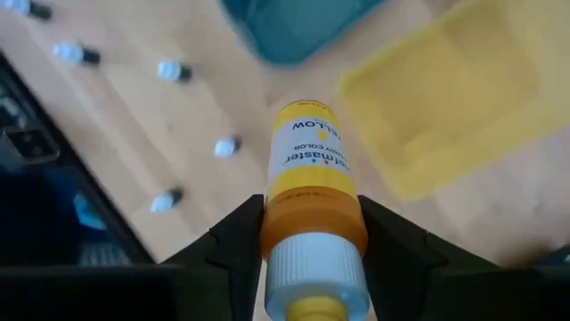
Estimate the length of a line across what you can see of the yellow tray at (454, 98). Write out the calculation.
True size ≈ 15.3 cm
Edge pixels: (438, 18), (505, 153)
Size in the image = sqrt((505 - 438)^2 + (153 - 18)^2) = 151 px
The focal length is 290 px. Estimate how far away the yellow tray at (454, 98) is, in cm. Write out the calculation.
Depth = focal length * true size / size in the image = 290 * 15.3 / 151 = 29.4 cm
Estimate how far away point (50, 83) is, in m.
0.350
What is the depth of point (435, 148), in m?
0.304
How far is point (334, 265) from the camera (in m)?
0.071
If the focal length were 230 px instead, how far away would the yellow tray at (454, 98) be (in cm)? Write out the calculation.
Depth = focal length * true size / size in the image = 230 * 15.3 / 151 = 23.3 cm
